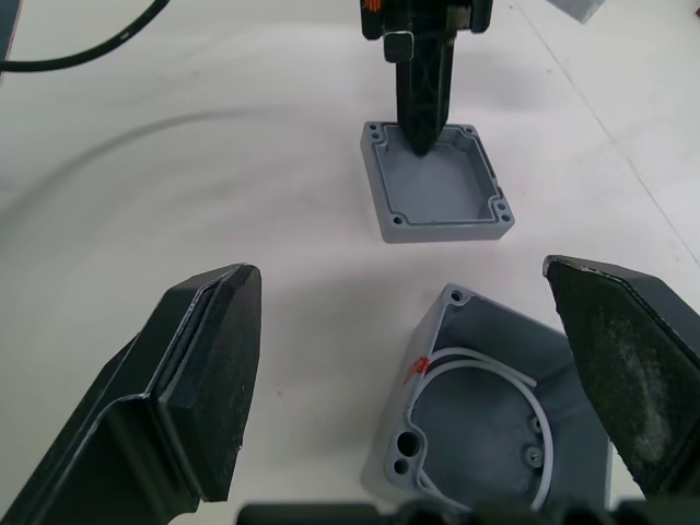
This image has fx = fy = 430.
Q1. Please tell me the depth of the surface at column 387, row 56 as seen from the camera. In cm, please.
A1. 18.5

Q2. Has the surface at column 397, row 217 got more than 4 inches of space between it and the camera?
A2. Yes.

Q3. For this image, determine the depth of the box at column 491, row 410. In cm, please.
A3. 18.2

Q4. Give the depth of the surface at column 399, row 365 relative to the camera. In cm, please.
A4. 18.8

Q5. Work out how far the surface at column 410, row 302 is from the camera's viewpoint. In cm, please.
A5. 20.6

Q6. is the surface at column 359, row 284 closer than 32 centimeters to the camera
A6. Yes.

